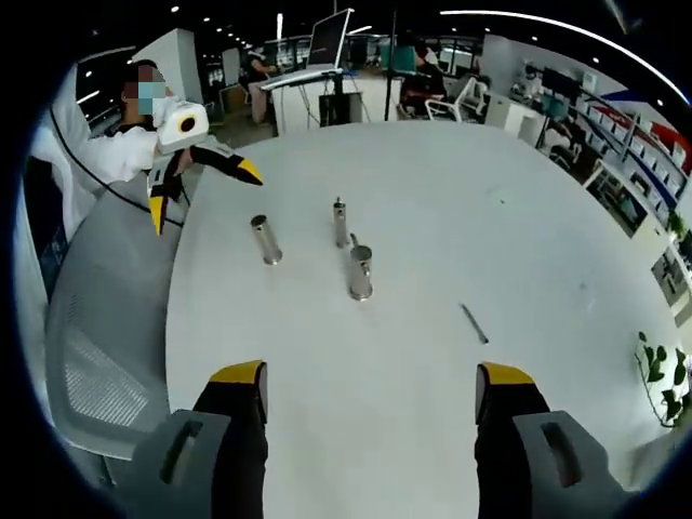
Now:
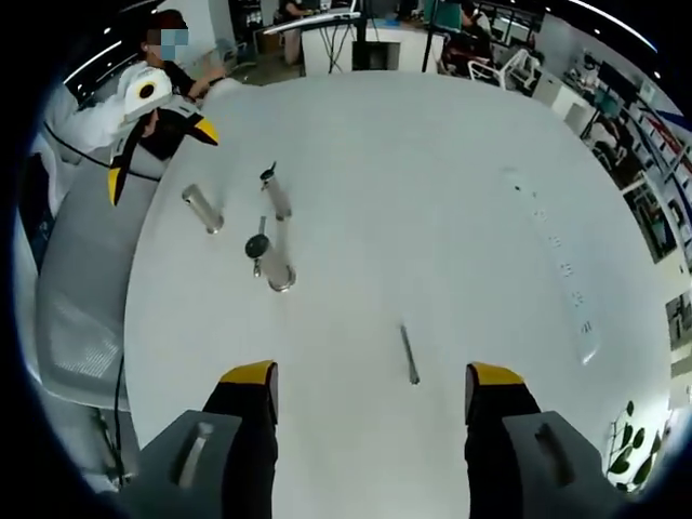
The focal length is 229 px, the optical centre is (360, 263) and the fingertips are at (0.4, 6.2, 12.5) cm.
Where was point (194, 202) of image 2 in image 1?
[263, 231]
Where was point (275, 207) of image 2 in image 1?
[336, 234]
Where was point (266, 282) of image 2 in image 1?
[349, 297]
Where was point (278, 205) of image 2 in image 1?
[339, 233]
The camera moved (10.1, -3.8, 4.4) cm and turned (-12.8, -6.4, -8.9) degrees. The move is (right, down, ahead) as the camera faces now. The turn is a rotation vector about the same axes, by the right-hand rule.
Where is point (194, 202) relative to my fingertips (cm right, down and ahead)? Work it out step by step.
Same point in image 1: (263, 231)
Lens distortion: too large to triangulate
Depth ~ 18.1 cm
Right of the camera ~ -16.9 cm
Down from the camera ~ -6.2 cm
Offset = (right, down, depth) - fingertips = (-16.9, -6.2, 18.1) - (0.4, 6.2, 12.5) = (-17.3, -12.4, 5.6) cm
Between the fingers? no
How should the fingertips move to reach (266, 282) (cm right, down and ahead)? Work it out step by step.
Same point in image 1: (349, 297)
Lens distortion: small
Corrected for the turn = (349, 297) rotated by (12.8, 6.4, 8.9) degrees = (373, 246)
Disparity in x = 373 - 266 = 107 px
Pixels from centre = 373 - 360 = 13 px
Depth = (focal length * move right - pixels from centre * move ahead) / disparity = (229 * 10.1 - 13 * 4.4) / 107 = (2312.9 - 57.2) / 107 = 2255.7 / 107 = 21.1 cm
Right of the camera ~ -9.2 cm
Down from the camera ~ 1.8 cm
Offset = (right, down, depth) - fingertips = (-9.2, 1.8, 21.1) - (0.4, 6.2, 12.5) = (-9.6, -4.4, 8.6) cm
Between the fingers? no
